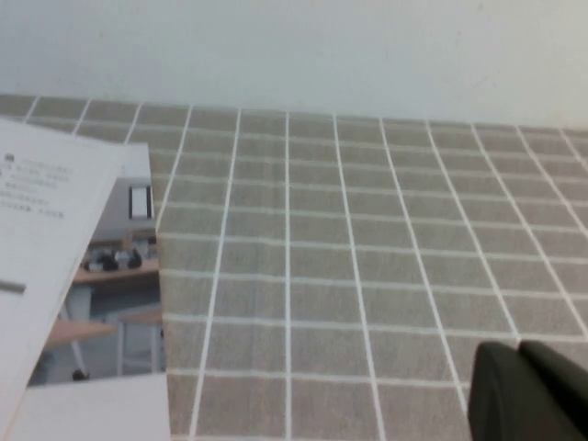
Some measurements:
A straight line from the page located at (46, 211) to pixel (268, 328) would be 0.18 m long.
In this image, the depth of the page located at (46, 211) is roughly 0.39 m.
In terms of distance to the camera, between pixel (438, 178) and pixel (561, 144) the larger belongs to pixel (561, 144).
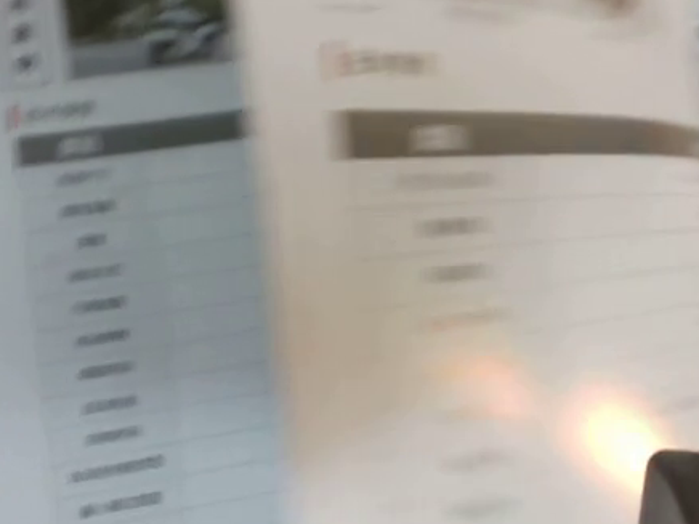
A straight line from pixel (85, 255) to pixel (584, 26) would be 0.16 m long.
In this image, the depth of pixel (584, 26) is roughly 0.28 m.
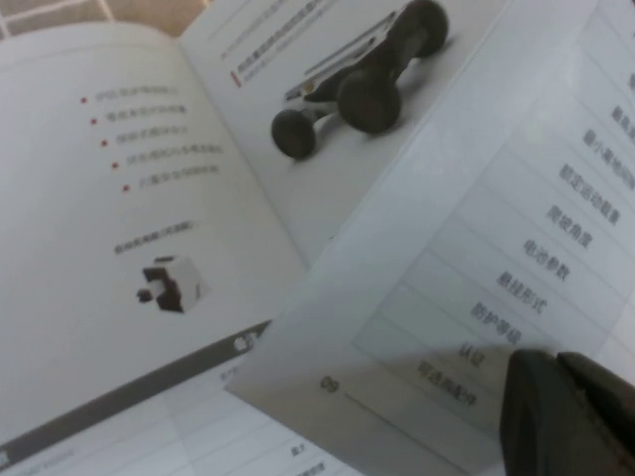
A straight line from pixel (217, 264) to pixel (587, 360) would be 0.14 m long.
In this image, the depth of pixel (247, 448) is roughly 0.20 m.
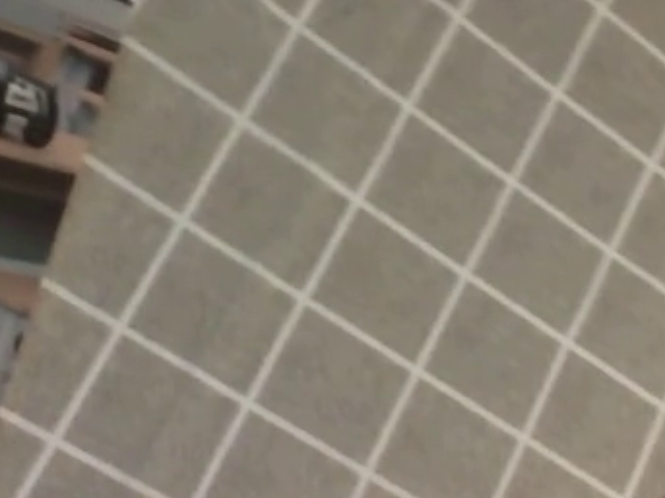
A straight line from pixel (400, 175) to pixel (41, 33) would be 0.13 m long.
In this image, the depth of pixel (41, 33) is roughly 0.35 m.
